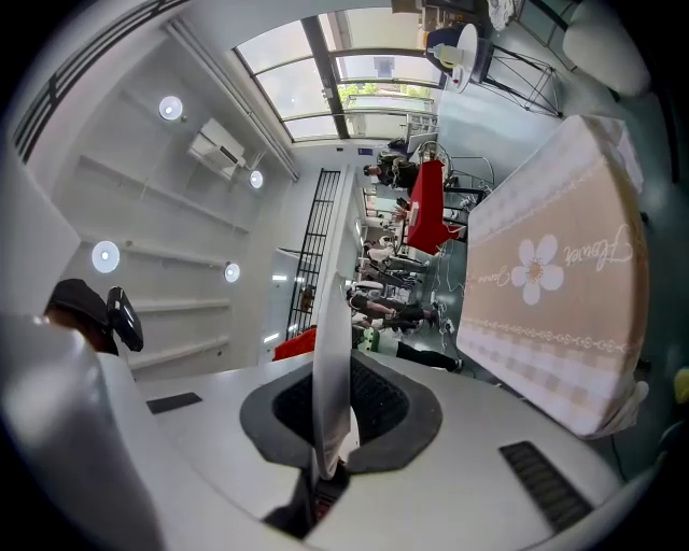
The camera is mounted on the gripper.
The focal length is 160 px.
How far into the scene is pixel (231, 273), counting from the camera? Roughly 3.98 meters.
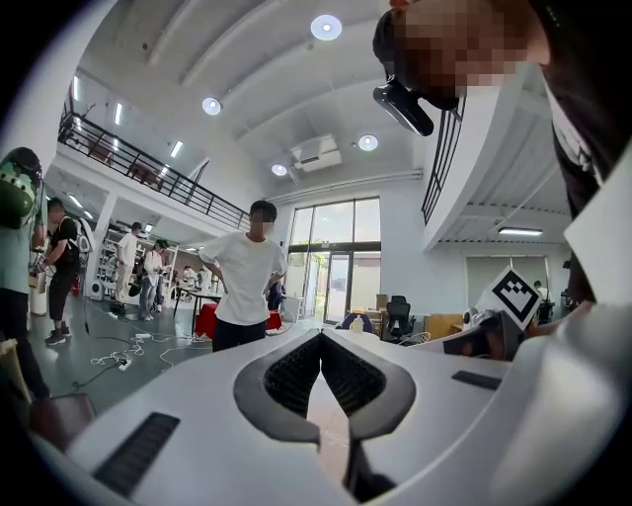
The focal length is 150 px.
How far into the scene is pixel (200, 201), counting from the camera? Roughly 3.74 meters.
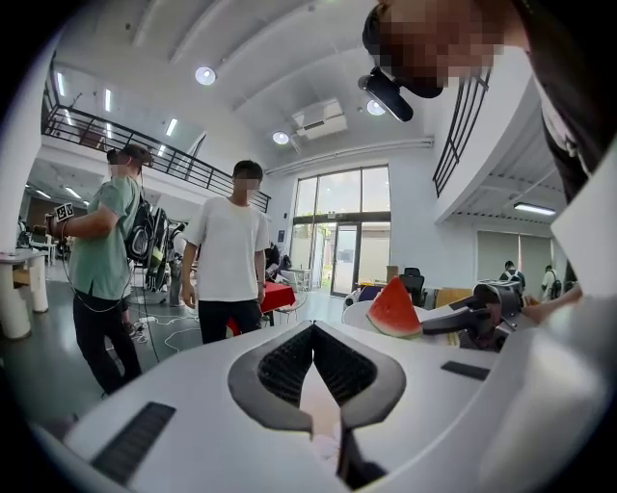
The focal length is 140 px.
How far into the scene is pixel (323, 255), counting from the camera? Roughly 5.13 meters.
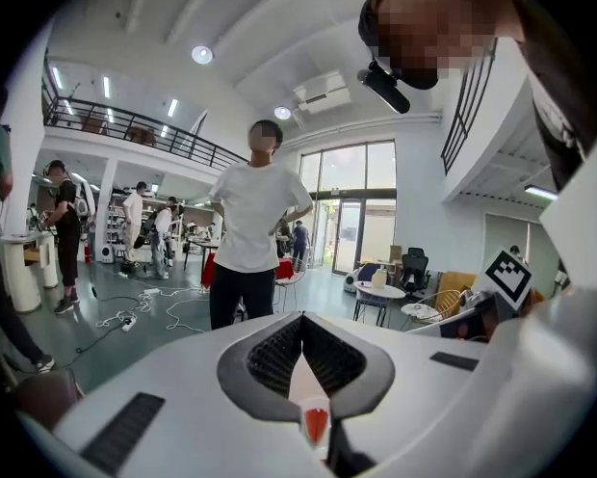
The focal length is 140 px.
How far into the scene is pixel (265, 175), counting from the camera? Roughly 0.78 meters.
